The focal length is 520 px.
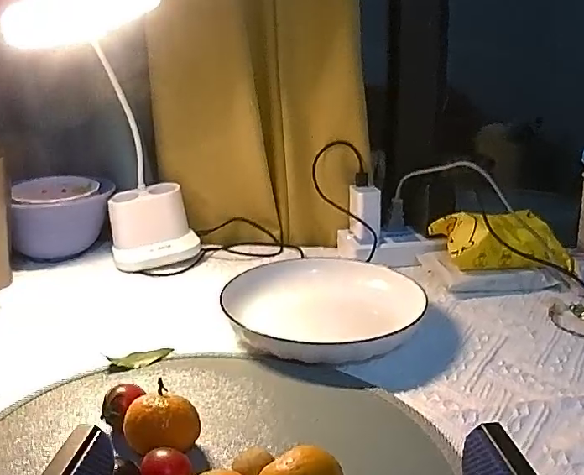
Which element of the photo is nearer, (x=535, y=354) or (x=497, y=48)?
(x=535, y=354)

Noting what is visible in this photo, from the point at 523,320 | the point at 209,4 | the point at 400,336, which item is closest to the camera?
the point at 400,336

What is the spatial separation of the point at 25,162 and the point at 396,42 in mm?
528

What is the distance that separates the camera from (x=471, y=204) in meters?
0.58

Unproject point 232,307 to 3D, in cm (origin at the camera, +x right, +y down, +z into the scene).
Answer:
(-5.1, 6.0, 44.3)

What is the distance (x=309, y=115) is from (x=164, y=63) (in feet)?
0.60

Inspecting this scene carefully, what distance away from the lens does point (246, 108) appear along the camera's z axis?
58.3cm

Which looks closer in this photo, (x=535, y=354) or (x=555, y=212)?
(x=535, y=354)

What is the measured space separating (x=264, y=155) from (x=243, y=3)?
18.2cm

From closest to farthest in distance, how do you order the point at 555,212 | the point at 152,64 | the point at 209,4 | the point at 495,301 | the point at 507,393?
the point at 507,393, the point at 495,301, the point at 209,4, the point at 152,64, the point at 555,212

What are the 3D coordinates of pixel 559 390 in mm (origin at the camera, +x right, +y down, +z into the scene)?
(200, 110, 339)

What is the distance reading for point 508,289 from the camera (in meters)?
0.51

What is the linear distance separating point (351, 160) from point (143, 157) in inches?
10.04

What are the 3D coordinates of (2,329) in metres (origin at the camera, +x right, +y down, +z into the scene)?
(-0.270, 0.080, 0.426)

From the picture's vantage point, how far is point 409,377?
36.8 centimetres

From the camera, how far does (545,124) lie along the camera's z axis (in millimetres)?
667

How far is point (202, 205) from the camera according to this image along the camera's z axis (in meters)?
0.65

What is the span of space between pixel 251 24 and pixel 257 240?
0.27 m

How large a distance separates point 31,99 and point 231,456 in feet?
1.92

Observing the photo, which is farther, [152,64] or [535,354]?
[152,64]

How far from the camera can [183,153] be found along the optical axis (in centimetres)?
62.7

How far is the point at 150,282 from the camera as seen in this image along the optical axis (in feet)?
1.77

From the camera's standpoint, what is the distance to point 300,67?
1.882 feet
